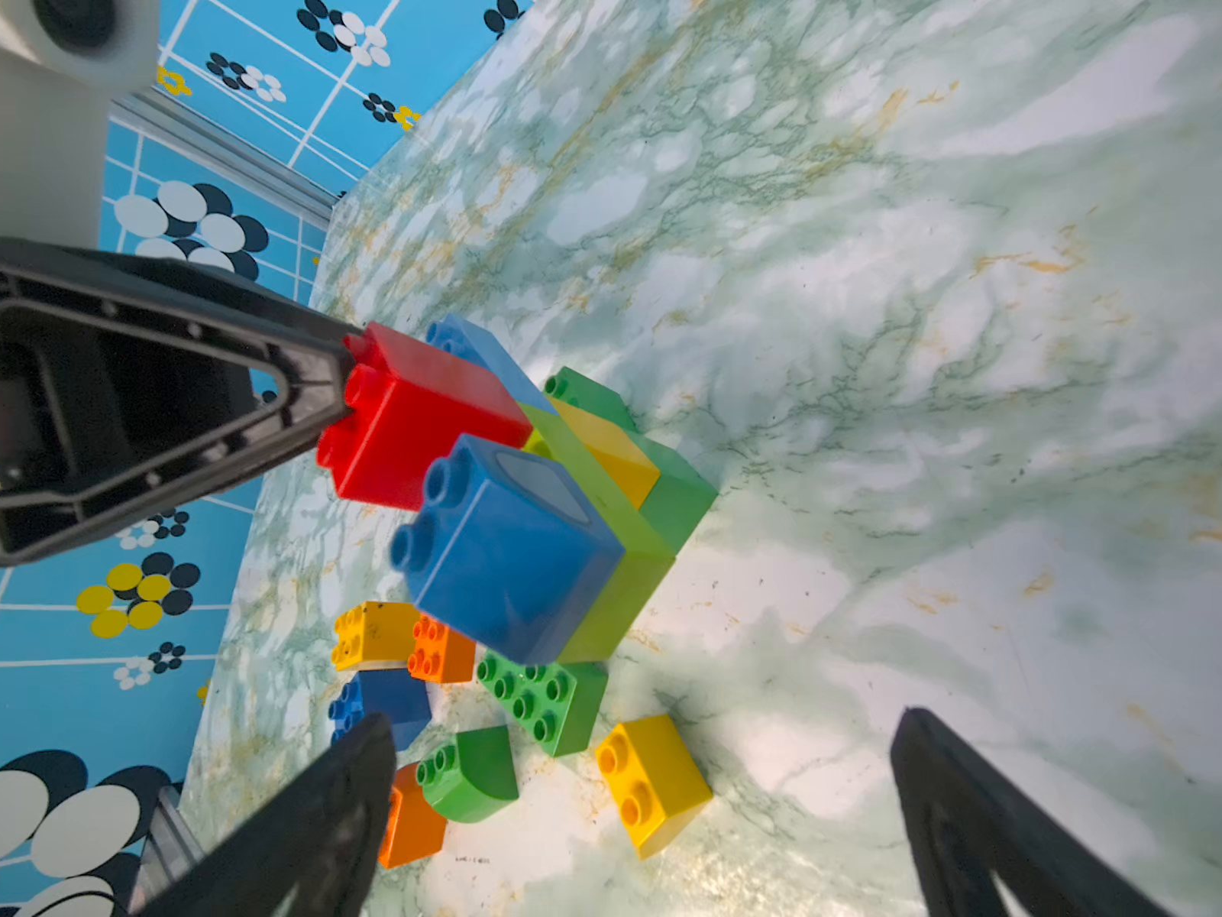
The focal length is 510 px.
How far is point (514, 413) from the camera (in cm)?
13.7
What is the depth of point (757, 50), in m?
0.255
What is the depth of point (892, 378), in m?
0.177
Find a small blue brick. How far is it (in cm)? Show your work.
Location: (507, 555)
Edge pixels: (425, 502), (596, 596)
Apparent span = sqrt((596 - 425)^2 + (596 - 502)^2) = 195 px
True span ≈ 4.0 cm
Distance = focal length * true span / apparent span = 510 * 4.0 / 195 = 10.5 cm
